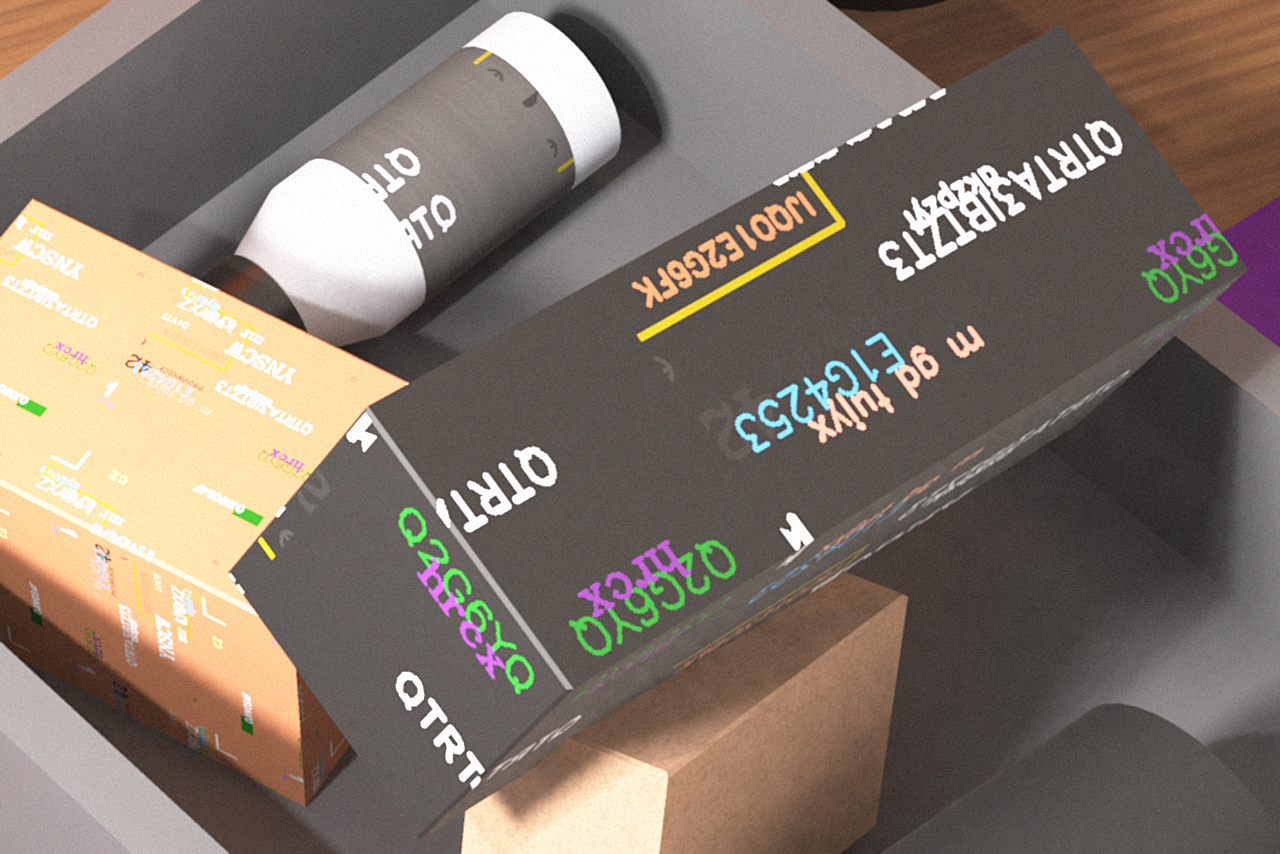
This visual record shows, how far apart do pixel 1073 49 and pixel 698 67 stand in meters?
0.14

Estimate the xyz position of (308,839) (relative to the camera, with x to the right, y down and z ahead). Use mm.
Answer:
(-72, 90, 1037)

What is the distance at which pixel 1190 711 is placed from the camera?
1061mm

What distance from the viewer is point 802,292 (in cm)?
94.0

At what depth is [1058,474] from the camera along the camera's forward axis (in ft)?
3.60

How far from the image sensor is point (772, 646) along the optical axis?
98.0 centimetres

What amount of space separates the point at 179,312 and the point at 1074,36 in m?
0.26

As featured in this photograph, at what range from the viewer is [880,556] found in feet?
3.55

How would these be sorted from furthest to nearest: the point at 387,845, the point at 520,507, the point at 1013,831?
the point at 387,845 → the point at 1013,831 → the point at 520,507

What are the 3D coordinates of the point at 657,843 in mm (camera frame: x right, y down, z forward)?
(3, 82, 938)

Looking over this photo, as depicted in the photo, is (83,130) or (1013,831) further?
(83,130)

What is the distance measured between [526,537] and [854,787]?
158 mm

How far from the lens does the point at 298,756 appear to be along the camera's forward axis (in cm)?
102.4

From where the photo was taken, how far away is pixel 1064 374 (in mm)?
960

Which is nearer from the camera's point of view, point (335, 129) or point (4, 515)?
point (4, 515)

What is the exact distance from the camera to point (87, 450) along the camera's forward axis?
100.8 centimetres

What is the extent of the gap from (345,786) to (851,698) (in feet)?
0.40
